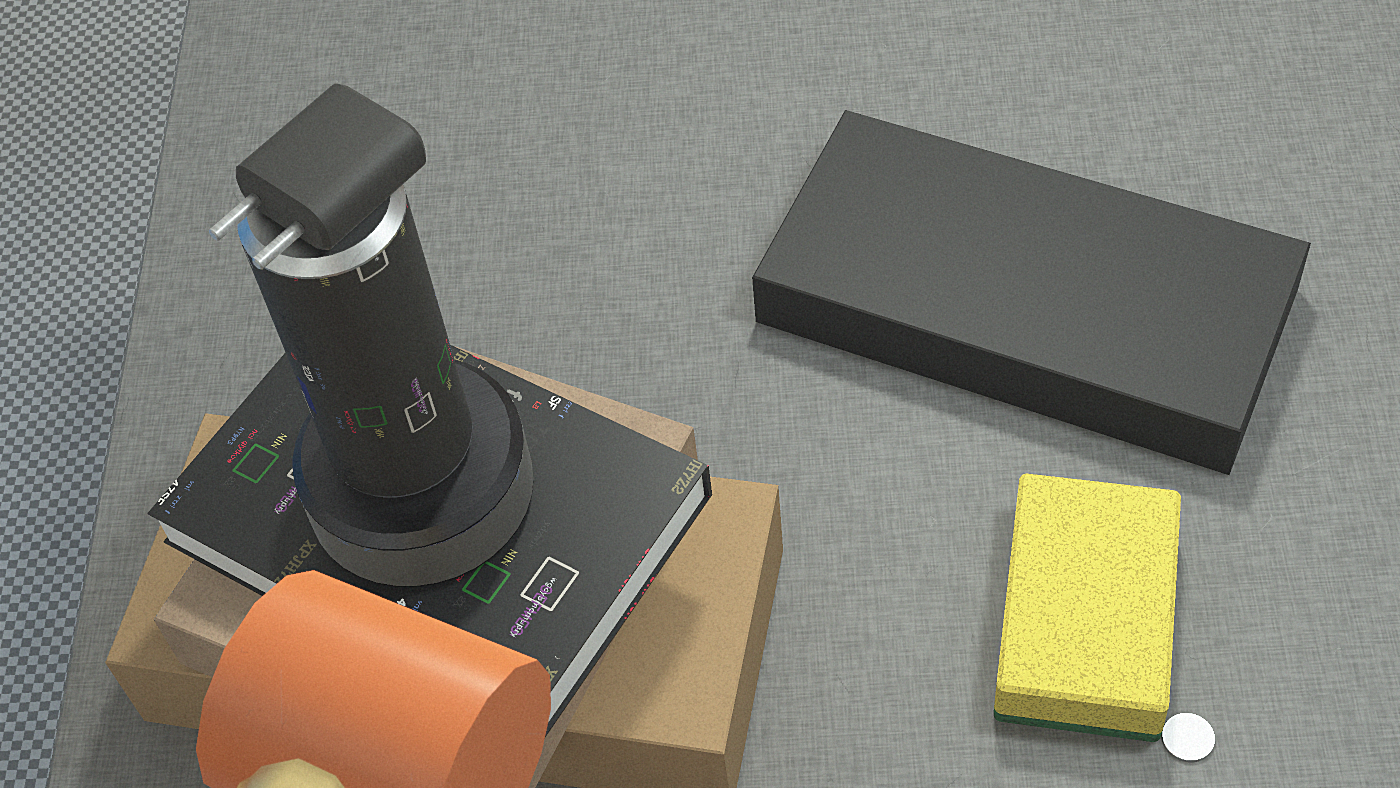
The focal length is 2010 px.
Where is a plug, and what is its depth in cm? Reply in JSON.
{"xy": [325, 171], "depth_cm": 60.3}
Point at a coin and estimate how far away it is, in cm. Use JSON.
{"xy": [1188, 737], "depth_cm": 80.1}
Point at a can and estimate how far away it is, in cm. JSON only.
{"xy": [368, 349], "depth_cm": 64.3}
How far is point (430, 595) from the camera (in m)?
0.734
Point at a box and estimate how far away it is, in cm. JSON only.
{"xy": [1033, 288], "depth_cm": 89.4}
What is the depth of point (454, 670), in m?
0.425
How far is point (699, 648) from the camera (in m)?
0.782
